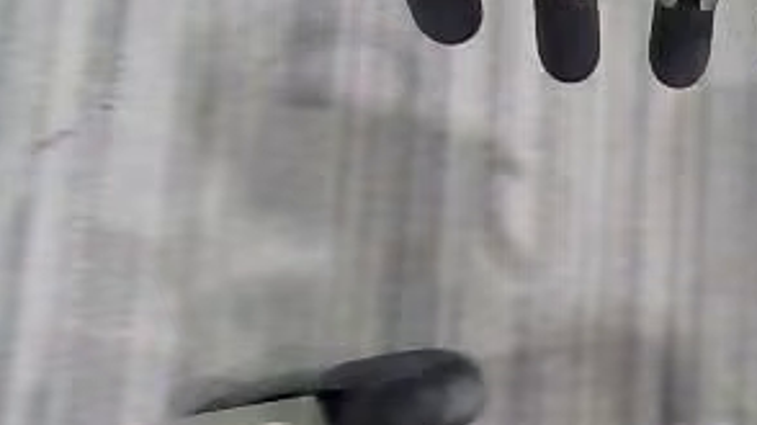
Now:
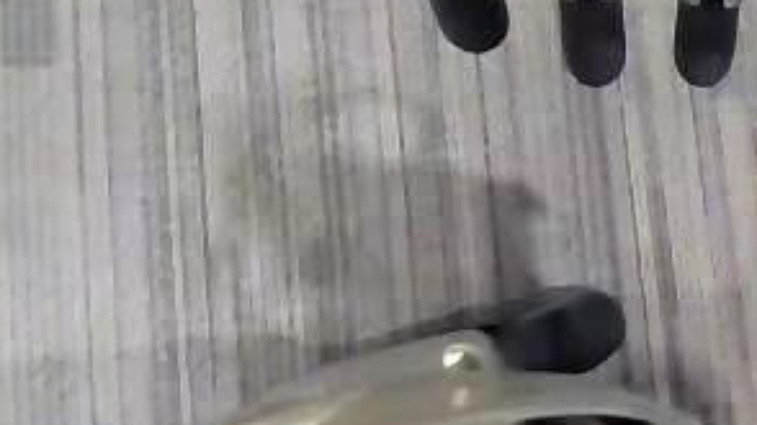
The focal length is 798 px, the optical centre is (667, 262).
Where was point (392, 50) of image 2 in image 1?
[597, 118]
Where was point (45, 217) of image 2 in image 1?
[287, 242]
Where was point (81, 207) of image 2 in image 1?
[318, 236]
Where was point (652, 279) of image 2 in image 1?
out of view
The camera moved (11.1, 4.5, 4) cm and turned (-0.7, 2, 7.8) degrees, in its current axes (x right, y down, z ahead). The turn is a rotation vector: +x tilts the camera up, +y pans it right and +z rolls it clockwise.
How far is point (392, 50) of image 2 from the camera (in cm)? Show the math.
Same point in image 1: (597, 118)
Lens distortion: small
Without the rotation = (597, 118) rotated by (0.7, -2, -7.8) degrees = (549, 120)
Shift in x = 549 - 392 = 157 px
Pixels from centre = 549 - 667 = -118 px
Depth = (focal length * move right - pixels from centre * move ahead) / shift = (798 * 11.1 - (-118) * 4) / 157 = (8857.8 - (-472)) / 157 = 9329.8 / 157 = 59.4 cm
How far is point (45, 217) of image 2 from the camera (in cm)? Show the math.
Same point in image 1: (287, 242)
Lens distortion: small
Without the rotation = (287, 242) rotated by (0.7, -2, -7.8) degrees = (252, 286)
Shift in x = 252 - 45 = 207 px
Pixels from centre = 252 - 667 = -415 px
Depth = (focal length * move right - pixels from centre * move ahead) / shift = (798 * 11.1 - (-415) * 4) / 207 = (8857.8 - (-1660)) / 207 = 10517.8 / 207 = 50.8 cm
